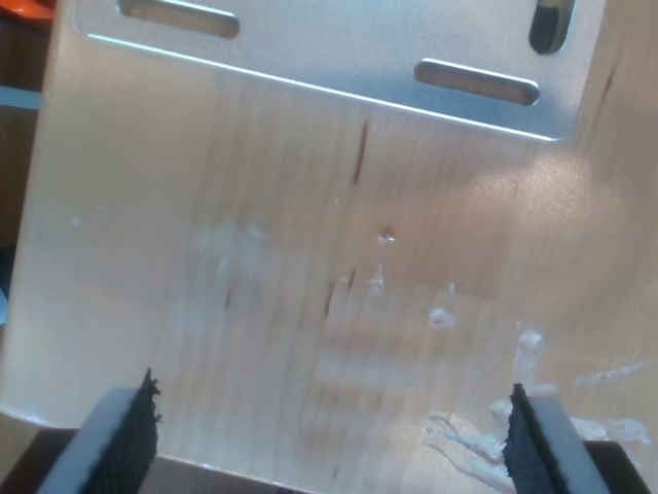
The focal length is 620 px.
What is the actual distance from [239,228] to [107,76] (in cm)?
5.0

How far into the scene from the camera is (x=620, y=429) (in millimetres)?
169

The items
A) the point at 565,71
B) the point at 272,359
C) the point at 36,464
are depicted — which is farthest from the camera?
the point at 272,359

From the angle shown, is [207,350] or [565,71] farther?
[207,350]

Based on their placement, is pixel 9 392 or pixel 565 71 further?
pixel 9 392

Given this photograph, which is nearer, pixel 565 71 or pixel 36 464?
pixel 36 464

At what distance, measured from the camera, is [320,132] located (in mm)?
159

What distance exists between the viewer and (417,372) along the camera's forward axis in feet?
0.553

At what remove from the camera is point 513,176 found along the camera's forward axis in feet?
0.519

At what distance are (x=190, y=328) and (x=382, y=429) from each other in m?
0.059

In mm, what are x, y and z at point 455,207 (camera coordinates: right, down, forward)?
(31, -10, 160)

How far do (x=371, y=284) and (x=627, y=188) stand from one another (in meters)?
0.069

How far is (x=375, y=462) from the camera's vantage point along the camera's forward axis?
0.568ft

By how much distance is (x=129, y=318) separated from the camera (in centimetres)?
17.1

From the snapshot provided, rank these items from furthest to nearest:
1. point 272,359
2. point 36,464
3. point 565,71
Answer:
point 272,359 → point 565,71 → point 36,464

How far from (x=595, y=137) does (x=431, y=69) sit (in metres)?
0.044

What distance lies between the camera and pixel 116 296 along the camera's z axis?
170 mm

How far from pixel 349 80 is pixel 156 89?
49 mm

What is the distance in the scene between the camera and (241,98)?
0.158 m

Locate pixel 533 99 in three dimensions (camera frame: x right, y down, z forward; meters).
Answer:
(0.048, -0.035, 0.153)

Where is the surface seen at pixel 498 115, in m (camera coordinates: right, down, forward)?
(0.040, -0.032, 0.154)

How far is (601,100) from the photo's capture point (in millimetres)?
154

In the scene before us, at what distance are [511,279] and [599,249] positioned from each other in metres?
0.023
